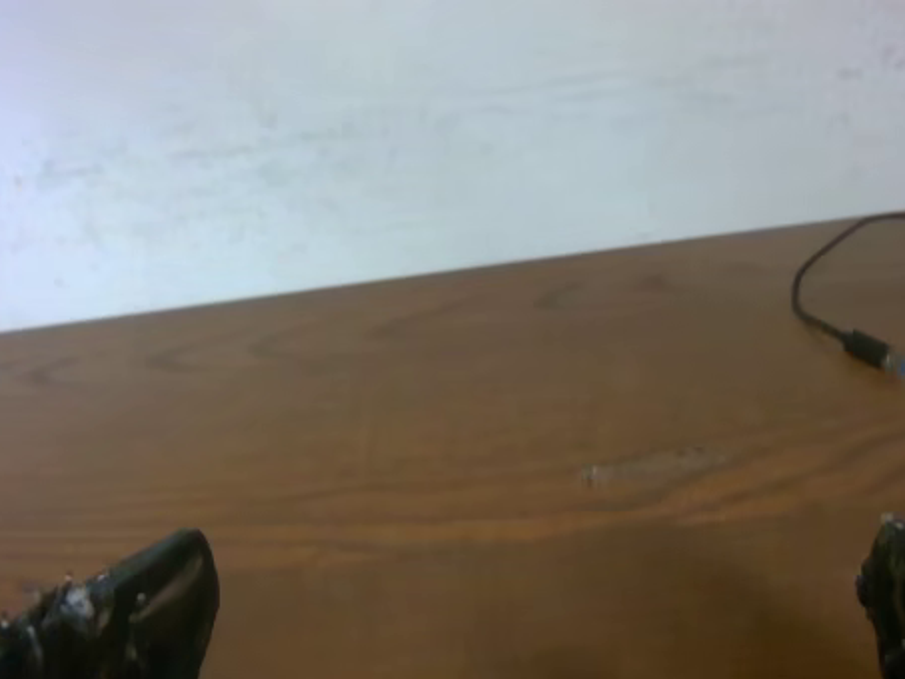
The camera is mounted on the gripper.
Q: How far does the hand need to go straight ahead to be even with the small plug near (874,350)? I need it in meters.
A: Looking down the gripper's axis, the fingertips are behind the small plug near (874,350) by 0.303 m.
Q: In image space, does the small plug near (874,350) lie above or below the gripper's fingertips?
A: In the photo, the small plug near (874,350) is above the gripper's fingertips.
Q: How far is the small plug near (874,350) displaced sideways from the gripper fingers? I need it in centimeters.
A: Compared with the fingertips, the small plug near (874,350) sits off to the side by 21.7 cm to the right.
